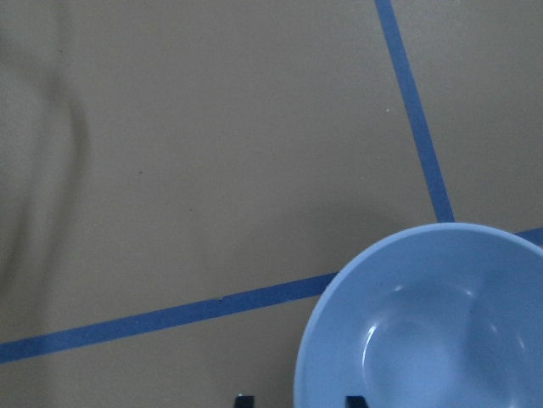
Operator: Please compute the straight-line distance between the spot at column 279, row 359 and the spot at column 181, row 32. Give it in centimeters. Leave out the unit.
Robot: 19.4
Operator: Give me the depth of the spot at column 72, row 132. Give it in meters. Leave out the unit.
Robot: 0.232
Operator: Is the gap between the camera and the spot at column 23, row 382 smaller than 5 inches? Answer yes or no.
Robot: No
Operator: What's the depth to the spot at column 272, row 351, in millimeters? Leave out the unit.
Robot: 212
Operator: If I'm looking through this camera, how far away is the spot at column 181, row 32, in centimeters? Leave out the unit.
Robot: 24.6
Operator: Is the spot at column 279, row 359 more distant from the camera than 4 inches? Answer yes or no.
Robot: Yes
